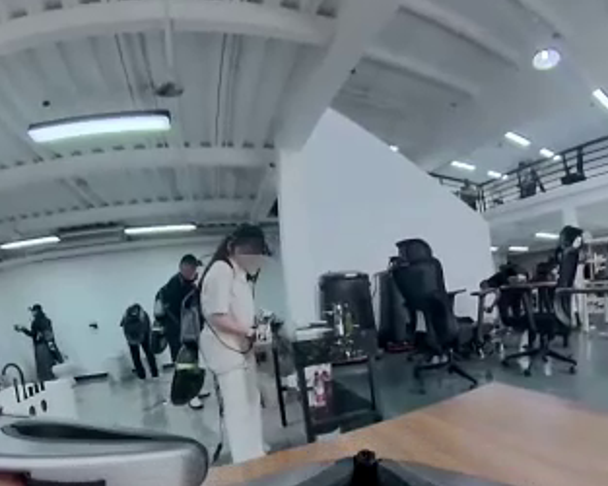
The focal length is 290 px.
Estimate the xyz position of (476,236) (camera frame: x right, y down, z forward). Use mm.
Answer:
(2960, -237, 4594)

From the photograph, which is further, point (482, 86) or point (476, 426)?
point (482, 86)

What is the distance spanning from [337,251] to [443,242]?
1.906 m

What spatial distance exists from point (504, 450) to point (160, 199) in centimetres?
506.8

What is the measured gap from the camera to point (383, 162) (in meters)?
4.179

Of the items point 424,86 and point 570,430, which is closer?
point 570,430

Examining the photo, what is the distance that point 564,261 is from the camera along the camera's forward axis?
65.95 inches

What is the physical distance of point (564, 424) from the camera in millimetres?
357

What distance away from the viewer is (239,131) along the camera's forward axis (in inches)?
122.72

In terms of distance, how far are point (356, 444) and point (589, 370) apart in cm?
231.6

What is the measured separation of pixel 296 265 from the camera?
3.020m

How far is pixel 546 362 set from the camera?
1792 mm

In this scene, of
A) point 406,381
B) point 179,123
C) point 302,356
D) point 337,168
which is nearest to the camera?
point 302,356

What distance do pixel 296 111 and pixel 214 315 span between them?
181.4cm

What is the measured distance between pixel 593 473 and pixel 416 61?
691.8 cm

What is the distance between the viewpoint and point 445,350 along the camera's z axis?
1.731 m

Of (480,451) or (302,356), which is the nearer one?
(480,451)

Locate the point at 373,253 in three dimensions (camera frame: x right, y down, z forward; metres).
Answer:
(0.876, 0.118, 3.671)

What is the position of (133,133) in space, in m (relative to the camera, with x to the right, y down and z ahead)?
(-1.701, -1.133, 2.881)

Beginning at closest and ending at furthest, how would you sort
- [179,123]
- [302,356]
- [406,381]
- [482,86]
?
[302,356]
[406,381]
[179,123]
[482,86]

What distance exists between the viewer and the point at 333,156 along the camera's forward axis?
3817mm

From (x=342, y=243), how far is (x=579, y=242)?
246.4 cm

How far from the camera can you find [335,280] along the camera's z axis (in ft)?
10.330
